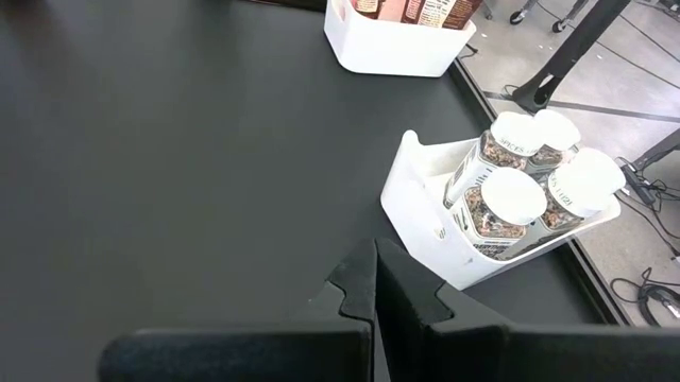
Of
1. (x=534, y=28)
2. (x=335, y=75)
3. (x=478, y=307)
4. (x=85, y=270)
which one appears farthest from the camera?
(x=534, y=28)

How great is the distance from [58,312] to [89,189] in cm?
10.0

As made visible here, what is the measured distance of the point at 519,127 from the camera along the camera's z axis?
303 mm

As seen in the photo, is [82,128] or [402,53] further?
[402,53]

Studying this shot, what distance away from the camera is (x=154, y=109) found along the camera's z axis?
1.143 ft

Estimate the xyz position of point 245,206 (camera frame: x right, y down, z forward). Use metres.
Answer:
(-0.086, 0.012, 0.311)

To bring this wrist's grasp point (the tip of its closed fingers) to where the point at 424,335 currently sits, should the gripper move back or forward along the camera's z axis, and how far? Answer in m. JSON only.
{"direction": "back", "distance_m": 0.051}

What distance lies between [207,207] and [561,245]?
0.363 metres

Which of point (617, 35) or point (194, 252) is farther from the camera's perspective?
point (617, 35)

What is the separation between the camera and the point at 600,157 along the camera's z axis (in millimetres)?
303

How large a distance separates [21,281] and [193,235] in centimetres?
11.0

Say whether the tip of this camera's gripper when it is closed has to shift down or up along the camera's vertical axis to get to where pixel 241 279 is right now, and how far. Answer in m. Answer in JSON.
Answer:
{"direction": "down", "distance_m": 0.050}

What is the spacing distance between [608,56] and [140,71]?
396.9 cm

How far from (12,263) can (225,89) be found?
0.250 metres

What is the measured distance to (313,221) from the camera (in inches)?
12.66

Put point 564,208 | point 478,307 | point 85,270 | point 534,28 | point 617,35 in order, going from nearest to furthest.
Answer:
point 478,307, point 85,270, point 564,208, point 534,28, point 617,35

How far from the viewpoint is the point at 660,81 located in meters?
3.080

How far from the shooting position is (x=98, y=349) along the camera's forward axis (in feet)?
0.716

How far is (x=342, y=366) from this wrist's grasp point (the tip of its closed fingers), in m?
0.075

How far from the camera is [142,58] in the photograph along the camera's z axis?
0.387 metres

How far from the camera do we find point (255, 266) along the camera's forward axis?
0.280 m

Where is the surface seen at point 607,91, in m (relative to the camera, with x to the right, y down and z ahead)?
(2.041, -0.776, 2.615)

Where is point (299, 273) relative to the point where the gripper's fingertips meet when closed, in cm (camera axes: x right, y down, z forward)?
(-4.5, 4.8, 17.8)

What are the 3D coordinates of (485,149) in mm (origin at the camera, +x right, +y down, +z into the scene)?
(131, -40, 312)

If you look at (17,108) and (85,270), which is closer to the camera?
(85,270)

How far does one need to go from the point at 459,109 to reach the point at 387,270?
0.476 meters

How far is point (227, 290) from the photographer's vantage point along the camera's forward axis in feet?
0.862
